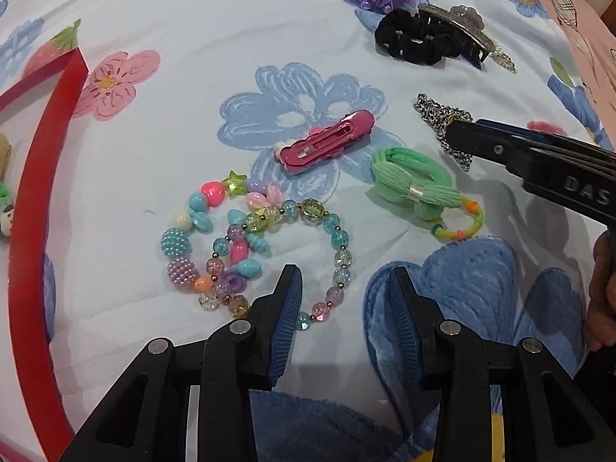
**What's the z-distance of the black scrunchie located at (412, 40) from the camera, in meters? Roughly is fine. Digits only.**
0.21

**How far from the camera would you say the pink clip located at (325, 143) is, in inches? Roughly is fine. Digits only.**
6

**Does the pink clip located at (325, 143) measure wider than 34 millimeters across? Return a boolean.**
false

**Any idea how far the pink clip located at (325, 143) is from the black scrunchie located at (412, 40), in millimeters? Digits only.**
141

